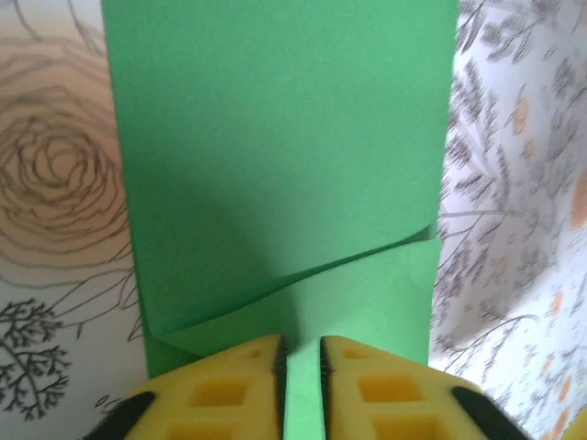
- What's the tool-frame vertical offset between the gripper's line and the green paper at pixel column 282, row 123?
- Nudge it 0.056 meters up.
- how far do I still have to push forward to be even with the green paper at pixel column 282, row 123
- About 0.014 meters, forward only.
- Measure the sideways offset of the green paper at pixel column 282, row 123 from the jaws.
- That's 0.005 meters left.
